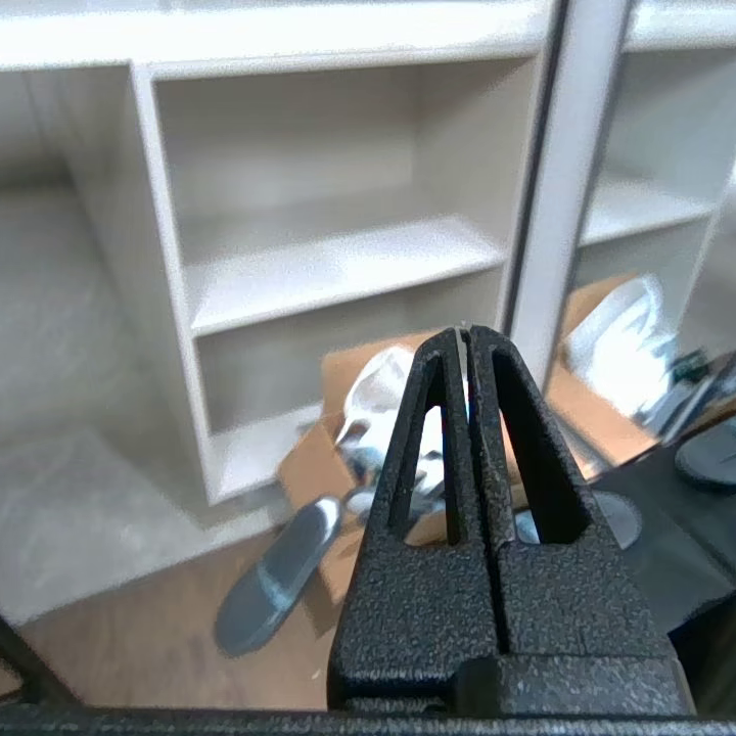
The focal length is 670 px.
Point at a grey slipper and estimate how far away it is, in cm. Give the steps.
Pixel: (261, 599)
Edge pixels: (224, 651), (333, 498)
Span in the image = sqrt((333 - 224)^2 + (651 - 498)^2) = 188 px
True span: about 28.1 cm
Depth = focal length * true span / span in the image = 670 * 28.1 / 188 = 100.1 cm
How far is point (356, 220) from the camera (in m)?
1.186
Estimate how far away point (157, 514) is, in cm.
120.1
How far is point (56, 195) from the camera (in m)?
2.179
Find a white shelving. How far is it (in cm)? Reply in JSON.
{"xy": [633, 205], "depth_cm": 132.4}
